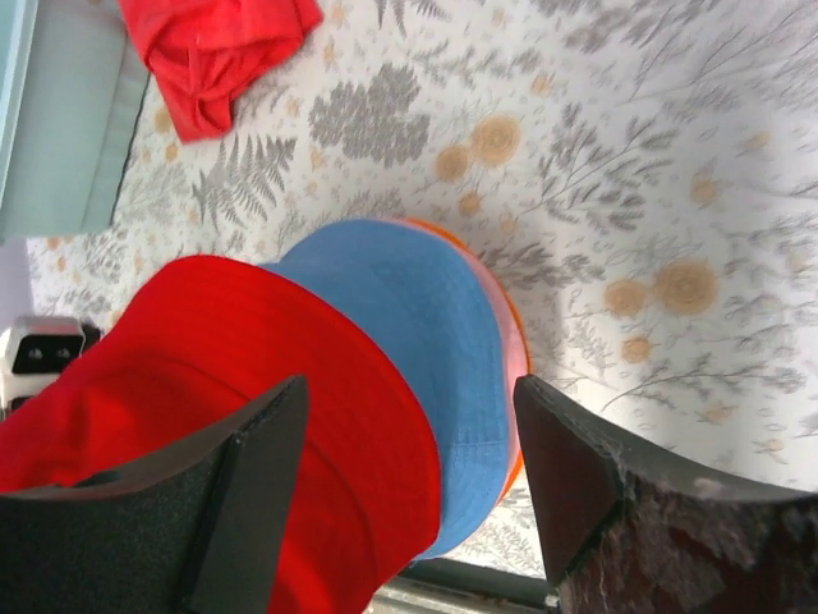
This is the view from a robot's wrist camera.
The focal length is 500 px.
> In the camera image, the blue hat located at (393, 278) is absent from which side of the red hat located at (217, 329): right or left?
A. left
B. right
A
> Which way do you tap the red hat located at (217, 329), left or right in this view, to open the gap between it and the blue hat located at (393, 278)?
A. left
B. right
A
